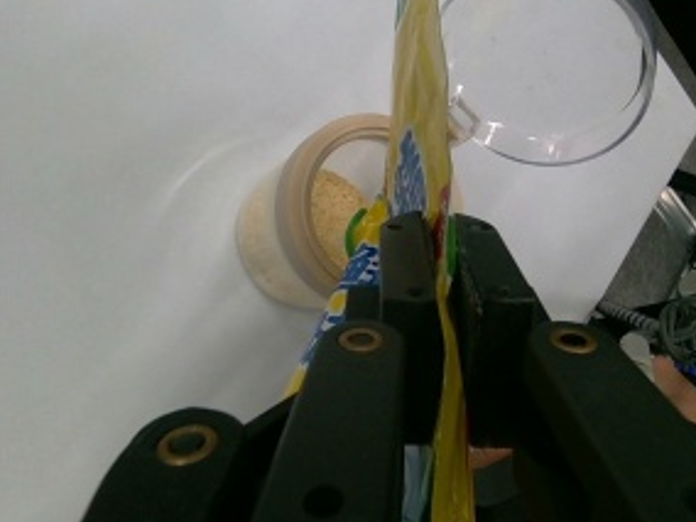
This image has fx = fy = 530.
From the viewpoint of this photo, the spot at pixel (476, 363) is 0.083 metres away.
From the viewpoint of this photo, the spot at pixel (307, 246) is 0.201 metres away.
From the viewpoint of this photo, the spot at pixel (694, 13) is 1.103 metres away.
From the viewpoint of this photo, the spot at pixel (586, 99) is 0.191 metres away.
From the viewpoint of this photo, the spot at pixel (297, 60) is 0.305 metres away.
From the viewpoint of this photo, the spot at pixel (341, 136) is 0.210 metres away.
